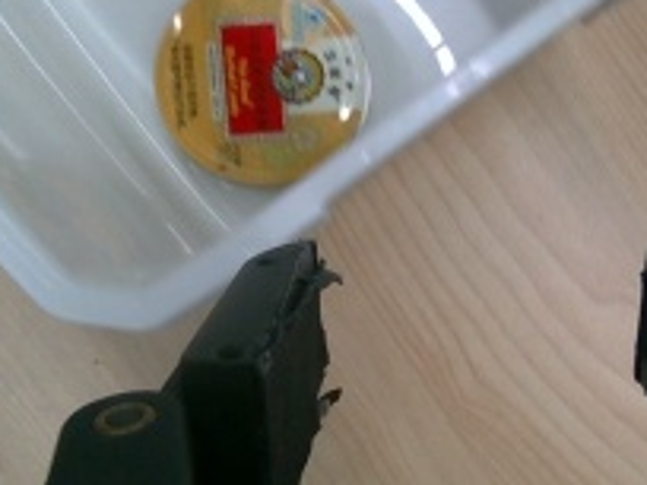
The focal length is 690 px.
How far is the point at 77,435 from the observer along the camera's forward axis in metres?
0.068

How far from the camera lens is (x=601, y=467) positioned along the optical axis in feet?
0.819

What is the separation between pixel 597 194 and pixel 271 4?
135 mm

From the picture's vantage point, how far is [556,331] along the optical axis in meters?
0.251

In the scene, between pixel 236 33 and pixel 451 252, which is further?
pixel 451 252

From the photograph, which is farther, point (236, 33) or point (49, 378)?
point (49, 378)

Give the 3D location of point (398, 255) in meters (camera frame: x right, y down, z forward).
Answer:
(0.028, 0.005, 0.256)

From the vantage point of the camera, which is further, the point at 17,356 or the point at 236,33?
the point at 17,356

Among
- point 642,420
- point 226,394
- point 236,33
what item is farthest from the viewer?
point 642,420

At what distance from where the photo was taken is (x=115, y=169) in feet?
0.859

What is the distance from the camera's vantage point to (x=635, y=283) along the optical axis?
0.249m

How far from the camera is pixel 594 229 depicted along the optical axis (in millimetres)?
250

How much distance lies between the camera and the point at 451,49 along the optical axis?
25.2 centimetres

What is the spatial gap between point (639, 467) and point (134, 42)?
0.246 meters

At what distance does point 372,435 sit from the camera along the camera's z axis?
0.257 m

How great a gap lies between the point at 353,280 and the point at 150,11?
0.122 m

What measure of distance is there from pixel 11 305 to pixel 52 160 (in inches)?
2.14

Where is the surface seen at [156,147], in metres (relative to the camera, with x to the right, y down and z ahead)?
(-0.058, -0.034, 0.261)

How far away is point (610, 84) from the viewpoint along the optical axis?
0.818 feet

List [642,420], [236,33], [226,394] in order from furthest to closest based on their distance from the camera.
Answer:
[642,420] → [236,33] → [226,394]

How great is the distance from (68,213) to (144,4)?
80mm

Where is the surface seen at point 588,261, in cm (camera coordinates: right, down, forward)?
(10.0, 0.7, 25.0)

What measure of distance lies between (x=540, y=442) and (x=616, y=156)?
11.3 centimetres
